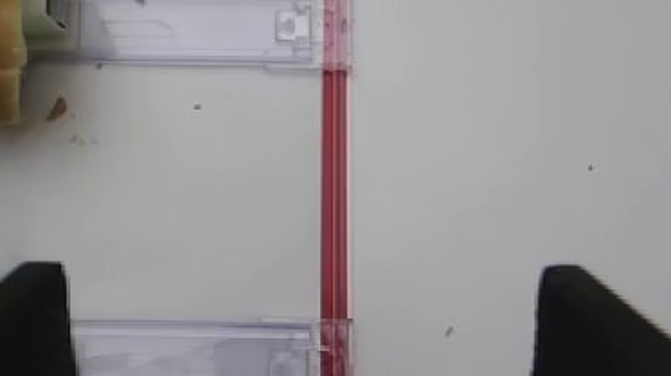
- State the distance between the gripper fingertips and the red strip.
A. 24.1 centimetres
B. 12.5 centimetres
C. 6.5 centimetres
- A
